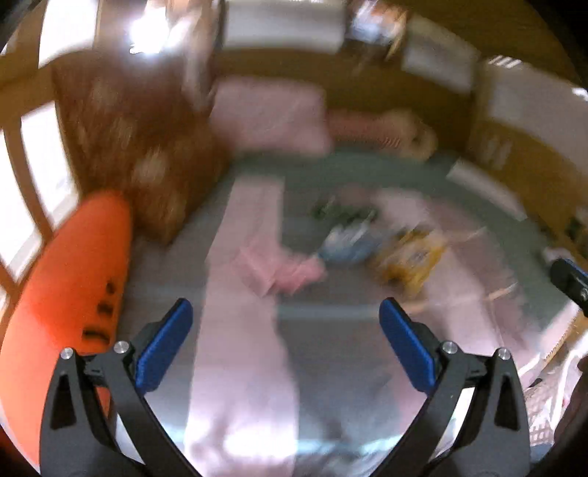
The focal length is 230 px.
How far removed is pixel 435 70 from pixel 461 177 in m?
0.827

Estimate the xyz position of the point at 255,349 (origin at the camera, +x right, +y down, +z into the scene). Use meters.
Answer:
(-0.038, 0.145, 0.262)

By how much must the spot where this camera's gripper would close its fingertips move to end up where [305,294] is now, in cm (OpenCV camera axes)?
(3.1, 5.3, 20.8)

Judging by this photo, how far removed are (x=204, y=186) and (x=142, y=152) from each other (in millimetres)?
173

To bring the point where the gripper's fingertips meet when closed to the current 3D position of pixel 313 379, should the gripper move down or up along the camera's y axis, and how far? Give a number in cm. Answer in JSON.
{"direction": "down", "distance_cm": 14.1}

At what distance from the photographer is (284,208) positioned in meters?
0.508

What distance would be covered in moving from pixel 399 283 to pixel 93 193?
2.012 ft

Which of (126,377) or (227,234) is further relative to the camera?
(227,234)

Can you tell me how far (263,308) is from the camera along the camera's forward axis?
31.1 centimetres

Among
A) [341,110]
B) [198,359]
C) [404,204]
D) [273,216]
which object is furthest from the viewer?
[341,110]

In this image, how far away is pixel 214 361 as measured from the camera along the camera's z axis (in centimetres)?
24.3

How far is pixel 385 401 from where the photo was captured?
20.5 centimetres

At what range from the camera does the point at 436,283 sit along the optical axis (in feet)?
1.174

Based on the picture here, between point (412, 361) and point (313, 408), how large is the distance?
0.667 feet

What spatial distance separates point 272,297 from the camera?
0.329m

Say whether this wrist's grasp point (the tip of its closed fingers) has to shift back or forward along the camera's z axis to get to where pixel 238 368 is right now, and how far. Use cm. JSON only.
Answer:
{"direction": "forward", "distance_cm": 11.0}

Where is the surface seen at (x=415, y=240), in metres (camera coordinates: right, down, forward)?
(0.226, 0.006, 0.347)

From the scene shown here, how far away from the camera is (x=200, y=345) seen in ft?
0.846

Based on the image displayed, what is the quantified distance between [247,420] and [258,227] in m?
0.347

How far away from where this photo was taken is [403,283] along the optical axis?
346 millimetres

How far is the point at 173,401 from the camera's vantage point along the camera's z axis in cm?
19.2

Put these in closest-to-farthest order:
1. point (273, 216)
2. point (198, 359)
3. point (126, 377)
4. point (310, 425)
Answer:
point (126, 377) < point (310, 425) < point (198, 359) < point (273, 216)

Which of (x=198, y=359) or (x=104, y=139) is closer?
(x=198, y=359)

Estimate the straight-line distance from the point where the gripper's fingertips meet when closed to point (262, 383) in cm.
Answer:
17.3

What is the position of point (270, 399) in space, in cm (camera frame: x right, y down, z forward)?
(-1.7, 18.9, 21.3)

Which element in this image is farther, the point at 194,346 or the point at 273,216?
the point at 273,216

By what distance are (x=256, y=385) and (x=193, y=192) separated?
385 millimetres
